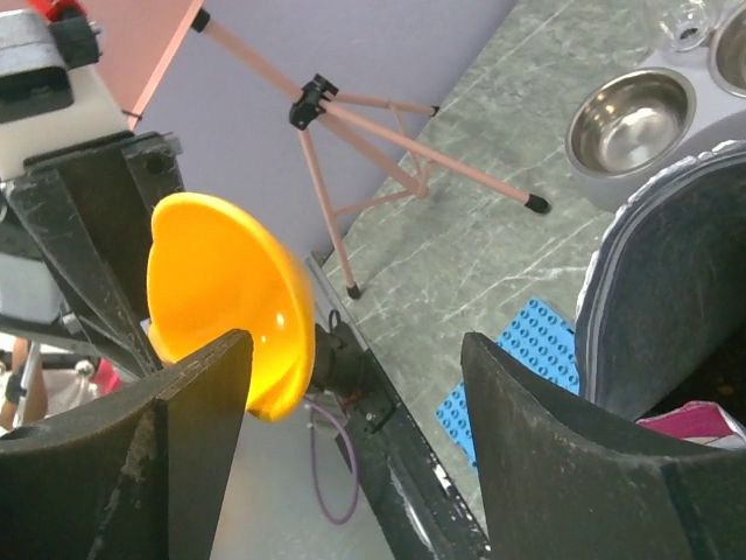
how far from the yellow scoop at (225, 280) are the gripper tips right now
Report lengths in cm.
5.5 centimetres
